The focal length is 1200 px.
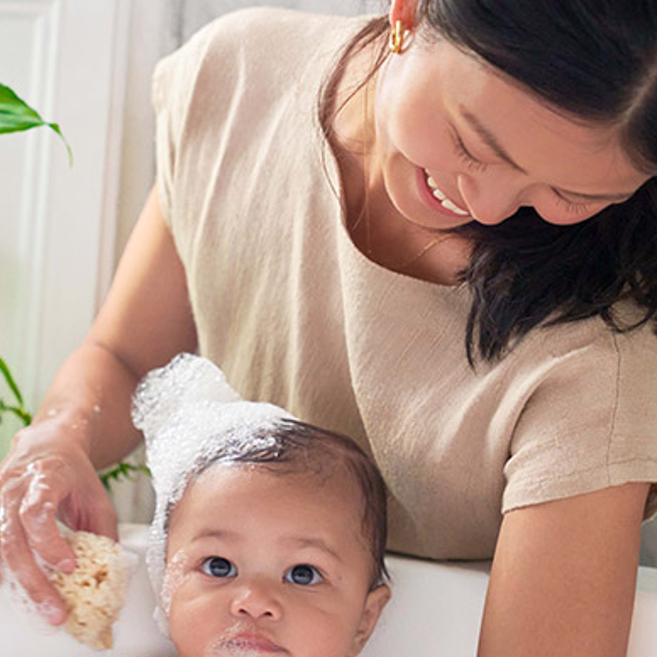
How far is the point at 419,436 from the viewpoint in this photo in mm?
1079

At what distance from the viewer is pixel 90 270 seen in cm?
158

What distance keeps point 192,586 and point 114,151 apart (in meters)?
0.73

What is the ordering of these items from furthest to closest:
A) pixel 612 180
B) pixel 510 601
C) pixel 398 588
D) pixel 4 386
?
pixel 4 386 → pixel 398 588 → pixel 510 601 → pixel 612 180

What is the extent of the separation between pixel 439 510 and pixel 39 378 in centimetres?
67

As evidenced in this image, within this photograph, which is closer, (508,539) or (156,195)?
(508,539)

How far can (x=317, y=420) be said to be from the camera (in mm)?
1175

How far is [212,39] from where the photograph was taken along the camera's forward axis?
4.03 feet

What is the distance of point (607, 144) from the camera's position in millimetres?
784

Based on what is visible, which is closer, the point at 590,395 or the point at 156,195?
the point at 590,395

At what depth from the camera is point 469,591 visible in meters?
1.12

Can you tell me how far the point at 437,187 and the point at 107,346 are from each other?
1.71ft

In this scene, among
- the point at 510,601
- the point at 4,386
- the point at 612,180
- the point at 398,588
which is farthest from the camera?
the point at 4,386

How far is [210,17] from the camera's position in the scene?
1571 mm

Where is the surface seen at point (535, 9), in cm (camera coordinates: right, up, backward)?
(13, 20, -74)

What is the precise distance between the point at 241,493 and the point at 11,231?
2.27 feet

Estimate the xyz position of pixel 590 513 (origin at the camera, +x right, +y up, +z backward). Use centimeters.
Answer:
(20, -14, -95)

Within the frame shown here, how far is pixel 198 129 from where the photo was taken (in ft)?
4.07

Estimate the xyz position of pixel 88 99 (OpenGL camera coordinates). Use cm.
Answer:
(-31, 30, -154)

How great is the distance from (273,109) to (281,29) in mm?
84

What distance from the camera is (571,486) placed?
95cm

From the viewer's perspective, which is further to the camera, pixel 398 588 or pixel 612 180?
pixel 398 588

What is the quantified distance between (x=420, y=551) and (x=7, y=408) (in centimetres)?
55
